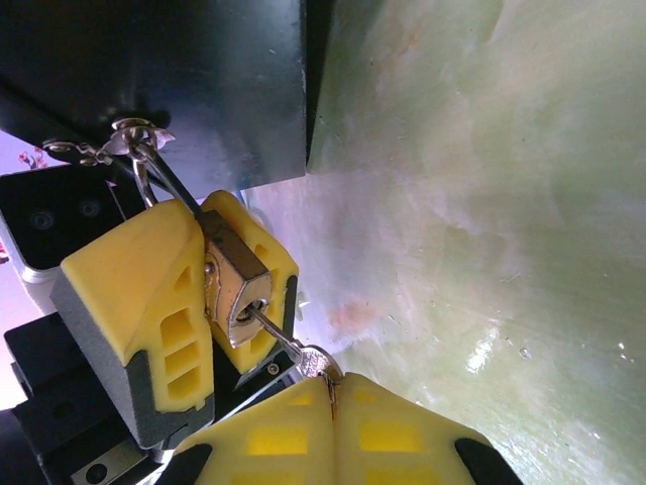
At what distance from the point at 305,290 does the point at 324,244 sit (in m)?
0.086

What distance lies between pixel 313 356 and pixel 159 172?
7.3 cm

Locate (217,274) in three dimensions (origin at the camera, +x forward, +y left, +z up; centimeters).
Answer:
(9.9, 2.7, -0.8)

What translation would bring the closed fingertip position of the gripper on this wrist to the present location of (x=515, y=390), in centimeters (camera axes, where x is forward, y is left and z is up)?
(1.1, -4.9, -0.3)

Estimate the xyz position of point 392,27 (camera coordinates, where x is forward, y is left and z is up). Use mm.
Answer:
(124, -21, 68)

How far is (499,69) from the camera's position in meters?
0.087

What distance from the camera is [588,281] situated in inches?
3.02

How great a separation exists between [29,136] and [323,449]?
11.9cm

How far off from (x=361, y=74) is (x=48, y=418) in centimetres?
16.1

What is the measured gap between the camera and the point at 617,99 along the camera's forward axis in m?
0.065

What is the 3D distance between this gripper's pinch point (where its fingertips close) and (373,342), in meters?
0.106

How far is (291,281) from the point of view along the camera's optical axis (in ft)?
0.433

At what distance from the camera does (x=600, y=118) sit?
0.224 ft

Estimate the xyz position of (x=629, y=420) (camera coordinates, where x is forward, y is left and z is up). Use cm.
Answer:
(7.5, -5.8, -3.4)

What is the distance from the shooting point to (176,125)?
0.134m

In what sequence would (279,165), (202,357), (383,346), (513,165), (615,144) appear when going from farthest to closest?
1. (279,165)
2. (383,346)
3. (202,357)
4. (513,165)
5. (615,144)

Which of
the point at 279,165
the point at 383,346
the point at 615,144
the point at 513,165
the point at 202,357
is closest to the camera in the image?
the point at 615,144

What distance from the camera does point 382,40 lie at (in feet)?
0.429

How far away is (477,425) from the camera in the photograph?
0.124 m

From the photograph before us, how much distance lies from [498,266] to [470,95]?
0.043 m

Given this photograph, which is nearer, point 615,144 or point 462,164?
point 615,144

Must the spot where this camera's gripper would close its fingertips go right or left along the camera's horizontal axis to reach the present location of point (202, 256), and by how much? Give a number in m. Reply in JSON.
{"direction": "left", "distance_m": 0.033}

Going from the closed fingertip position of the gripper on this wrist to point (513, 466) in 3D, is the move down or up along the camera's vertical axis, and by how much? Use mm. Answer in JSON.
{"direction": "down", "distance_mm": 27}

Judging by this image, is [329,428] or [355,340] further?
[355,340]

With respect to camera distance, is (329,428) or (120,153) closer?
(329,428)

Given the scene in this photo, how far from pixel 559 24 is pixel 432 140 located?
0.047 meters

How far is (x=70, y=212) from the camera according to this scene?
16.5cm
